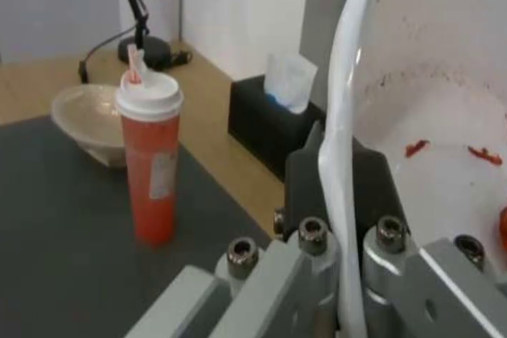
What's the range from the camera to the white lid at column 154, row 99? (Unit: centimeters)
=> The camera is 46 cm from the white lid at column 154, row 99.
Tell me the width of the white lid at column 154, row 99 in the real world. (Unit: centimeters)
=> I'd estimate 8 cm.
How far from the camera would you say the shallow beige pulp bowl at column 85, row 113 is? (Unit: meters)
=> About 0.68 m.
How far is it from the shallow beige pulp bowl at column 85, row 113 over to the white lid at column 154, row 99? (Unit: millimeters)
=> Approximately 320 mm.
